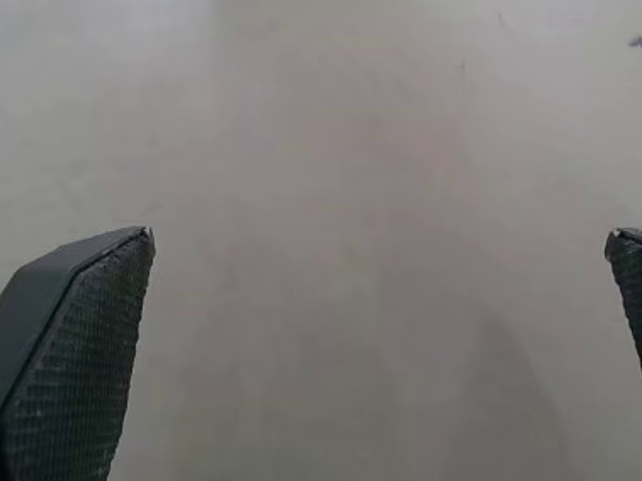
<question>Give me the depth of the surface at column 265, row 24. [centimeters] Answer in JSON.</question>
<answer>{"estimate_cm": 18.4}</answer>
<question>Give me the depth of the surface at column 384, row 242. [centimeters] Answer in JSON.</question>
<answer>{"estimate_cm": 13.3}</answer>
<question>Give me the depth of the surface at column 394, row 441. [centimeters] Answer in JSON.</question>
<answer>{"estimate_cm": 10.7}</answer>
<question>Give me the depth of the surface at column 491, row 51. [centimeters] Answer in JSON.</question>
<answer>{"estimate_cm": 17.7}</answer>
